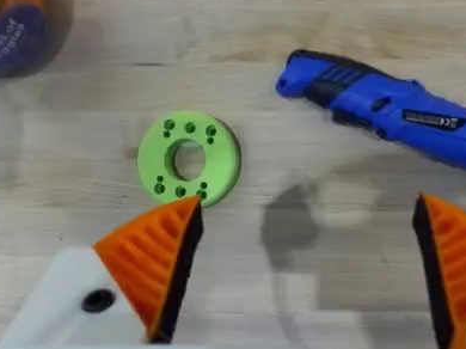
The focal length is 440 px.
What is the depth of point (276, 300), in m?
0.396
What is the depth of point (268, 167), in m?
0.401
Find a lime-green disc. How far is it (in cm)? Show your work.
Position in the image: (184, 128)
Opposite edges: (138, 158), (239, 158)
Span in the image = 239 - 138 = 101 px
True span ≈ 9.1 cm
Distance from the camera = focal length × true span / span in the image = 440 × 9.1 / 101 = 39.6 cm
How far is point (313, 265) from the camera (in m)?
0.394
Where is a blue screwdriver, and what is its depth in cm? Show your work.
Position in the image: (378, 102)
Opposite edges: (401, 142), (422, 86)
Span in the image = √((422 - 401)² + (142 - 86)²) = 60 px
True span ≈ 4.9 cm
Distance from the camera = focal length × true span / span in the image = 440 × 4.9 / 60 = 35.9 cm
